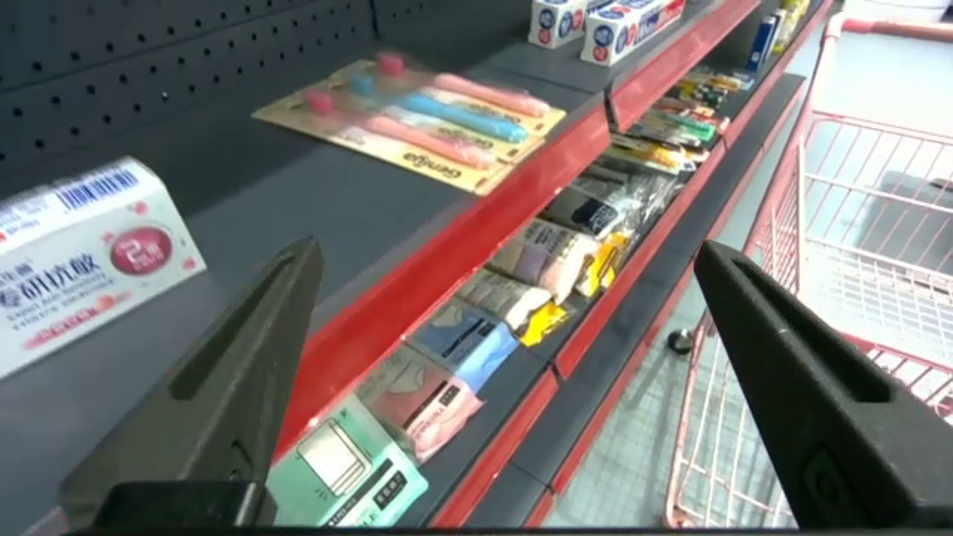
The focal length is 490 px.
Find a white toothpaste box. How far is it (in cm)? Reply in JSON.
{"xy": [97, 246], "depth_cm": 23.9}
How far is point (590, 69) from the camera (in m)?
0.49
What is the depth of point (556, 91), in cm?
46.0
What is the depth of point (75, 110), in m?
0.39
